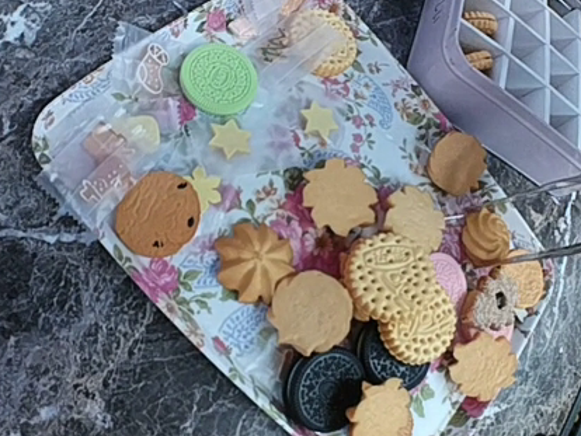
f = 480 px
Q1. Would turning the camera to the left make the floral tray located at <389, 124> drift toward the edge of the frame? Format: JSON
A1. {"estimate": "yes"}

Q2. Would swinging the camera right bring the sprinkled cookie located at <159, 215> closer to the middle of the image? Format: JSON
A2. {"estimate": "no"}

